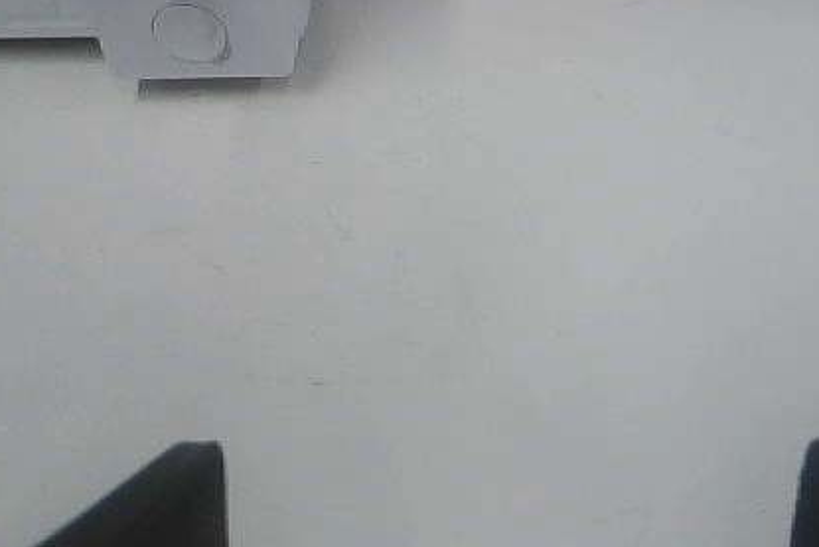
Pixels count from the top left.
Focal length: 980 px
Gripper needs to go left or right to reach the small round button at pixel x=190, y=32?

Left.

How much farther forward along the gripper's axis is the small round button at pixel x=190, y=32 than the fingertips?

Around 15.7in.

